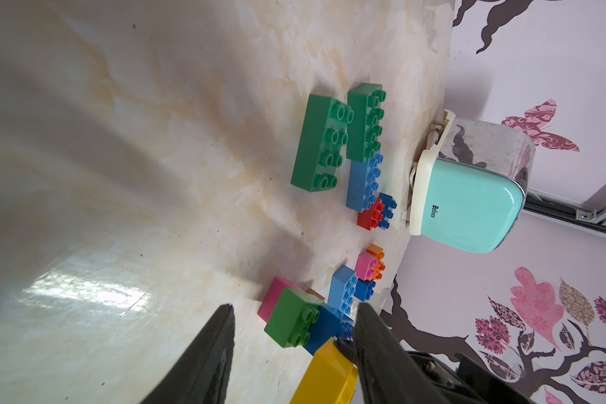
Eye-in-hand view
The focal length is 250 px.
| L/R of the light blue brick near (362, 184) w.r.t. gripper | right |
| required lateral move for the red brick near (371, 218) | right |
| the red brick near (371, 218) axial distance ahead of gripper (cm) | 20.2 |
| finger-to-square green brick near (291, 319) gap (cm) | 8.3 |
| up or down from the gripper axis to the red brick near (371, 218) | down |
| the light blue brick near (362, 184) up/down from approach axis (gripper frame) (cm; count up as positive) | -3.2 |
